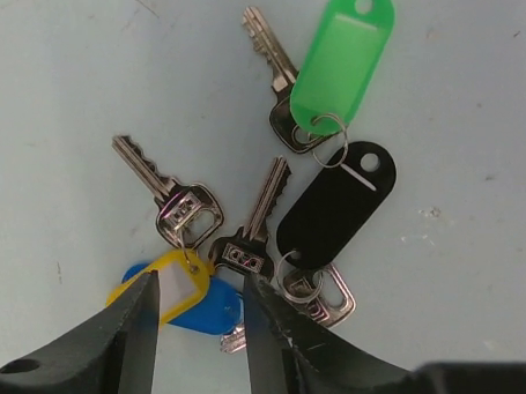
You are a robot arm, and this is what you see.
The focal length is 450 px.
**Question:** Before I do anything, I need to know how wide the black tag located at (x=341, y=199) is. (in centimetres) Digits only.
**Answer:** 2.2

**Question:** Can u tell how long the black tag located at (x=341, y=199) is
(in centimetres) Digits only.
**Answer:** 5.0

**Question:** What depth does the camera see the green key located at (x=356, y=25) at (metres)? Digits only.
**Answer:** 0.147

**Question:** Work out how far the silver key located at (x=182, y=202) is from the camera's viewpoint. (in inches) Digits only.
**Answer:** 6.8

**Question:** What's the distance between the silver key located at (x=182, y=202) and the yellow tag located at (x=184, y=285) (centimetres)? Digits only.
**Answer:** 3.1

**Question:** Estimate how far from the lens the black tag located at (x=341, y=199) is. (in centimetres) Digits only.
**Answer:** 15.4

